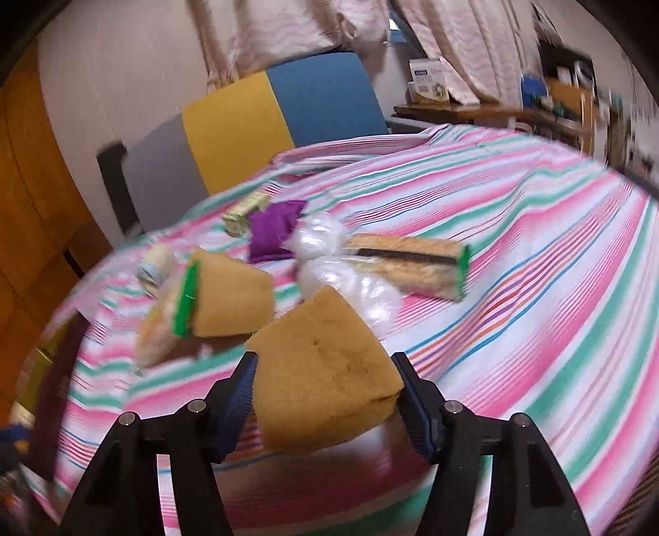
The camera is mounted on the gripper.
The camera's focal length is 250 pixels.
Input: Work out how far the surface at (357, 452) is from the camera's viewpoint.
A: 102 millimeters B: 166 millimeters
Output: A
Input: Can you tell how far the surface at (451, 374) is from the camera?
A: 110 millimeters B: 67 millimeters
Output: A
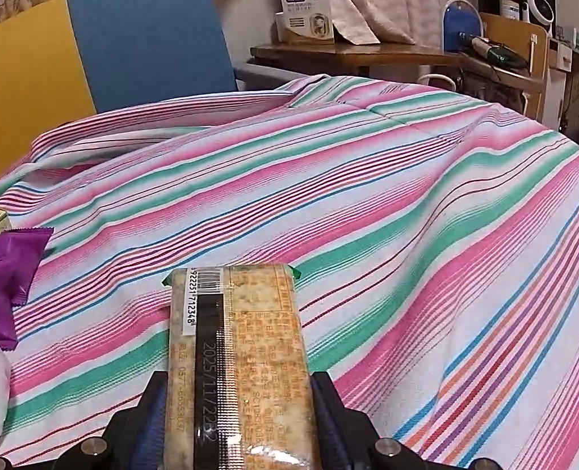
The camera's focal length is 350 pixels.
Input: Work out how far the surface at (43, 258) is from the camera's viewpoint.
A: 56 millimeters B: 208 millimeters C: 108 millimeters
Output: B
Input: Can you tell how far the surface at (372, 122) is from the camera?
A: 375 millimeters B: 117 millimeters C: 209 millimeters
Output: A
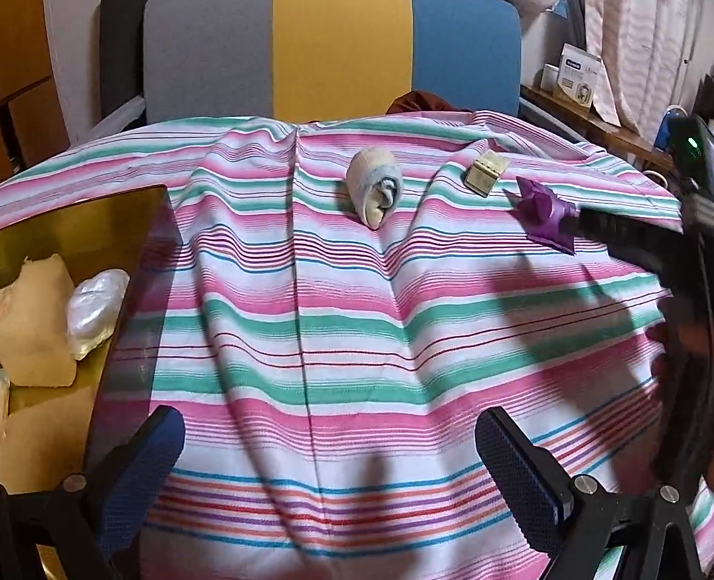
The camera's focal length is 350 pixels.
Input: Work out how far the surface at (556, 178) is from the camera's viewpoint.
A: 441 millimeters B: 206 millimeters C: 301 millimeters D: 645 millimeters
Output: A
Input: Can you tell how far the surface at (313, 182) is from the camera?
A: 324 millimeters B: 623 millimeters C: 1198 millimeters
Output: A
